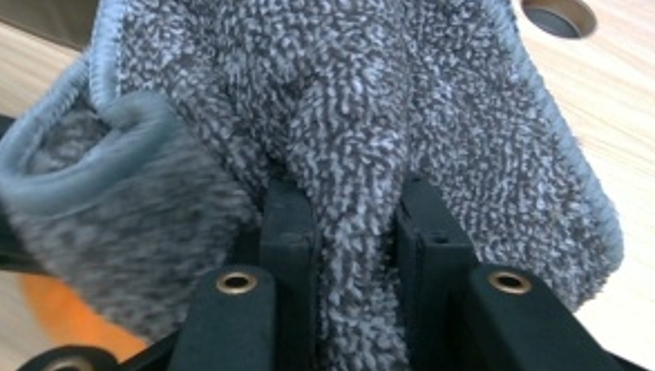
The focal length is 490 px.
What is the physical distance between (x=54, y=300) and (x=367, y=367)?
0.139 m

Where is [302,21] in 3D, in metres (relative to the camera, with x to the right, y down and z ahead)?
(-0.005, -0.031, 0.091)

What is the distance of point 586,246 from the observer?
113mm

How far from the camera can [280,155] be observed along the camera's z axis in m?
0.094

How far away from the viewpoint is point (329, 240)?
8.6 cm

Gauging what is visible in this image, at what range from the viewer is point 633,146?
270 millimetres

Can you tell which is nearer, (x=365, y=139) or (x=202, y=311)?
(x=202, y=311)

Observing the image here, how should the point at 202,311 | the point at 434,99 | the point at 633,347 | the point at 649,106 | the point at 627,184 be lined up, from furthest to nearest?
the point at 649,106 → the point at 627,184 → the point at 633,347 → the point at 434,99 → the point at 202,311

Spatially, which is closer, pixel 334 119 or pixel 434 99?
pixel 334 119

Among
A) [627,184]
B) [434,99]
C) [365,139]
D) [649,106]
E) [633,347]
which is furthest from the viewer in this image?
[649,106]

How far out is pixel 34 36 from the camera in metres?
0.252

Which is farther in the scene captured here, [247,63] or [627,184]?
[627,184]

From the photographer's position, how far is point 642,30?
32.4 cm

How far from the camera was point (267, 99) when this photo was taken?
0.301 feet

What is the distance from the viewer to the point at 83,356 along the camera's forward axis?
6.0 centimetres

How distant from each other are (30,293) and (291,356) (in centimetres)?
13.9

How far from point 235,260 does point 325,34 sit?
45 millimetres

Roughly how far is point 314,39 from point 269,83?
0.012 m

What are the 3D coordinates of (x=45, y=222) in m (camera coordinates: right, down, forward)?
(-0.052, 0.007, 0.087)

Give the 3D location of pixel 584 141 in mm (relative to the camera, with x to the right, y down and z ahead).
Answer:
(137, -24, 267)

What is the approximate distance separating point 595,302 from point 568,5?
0.702 ft

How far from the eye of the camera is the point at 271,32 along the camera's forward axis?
0.091 m
